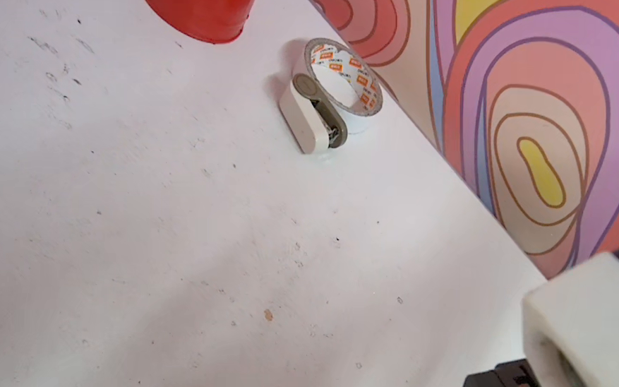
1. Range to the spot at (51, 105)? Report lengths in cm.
33.3
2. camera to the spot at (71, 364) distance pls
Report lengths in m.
0.250
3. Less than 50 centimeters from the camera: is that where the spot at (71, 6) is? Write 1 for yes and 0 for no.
1
